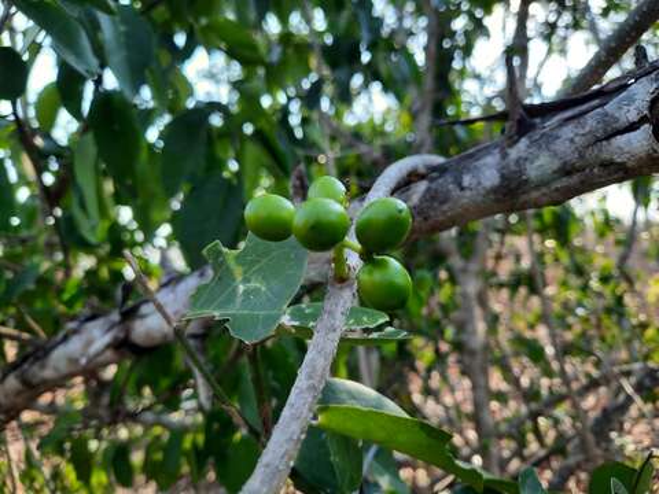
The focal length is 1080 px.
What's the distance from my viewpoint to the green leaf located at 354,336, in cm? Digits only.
24.4
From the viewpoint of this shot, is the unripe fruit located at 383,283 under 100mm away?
No.
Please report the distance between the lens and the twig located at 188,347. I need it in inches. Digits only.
9.8
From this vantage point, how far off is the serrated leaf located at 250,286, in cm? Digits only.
24.3
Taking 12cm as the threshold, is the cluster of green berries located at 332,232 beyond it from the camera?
Yes.
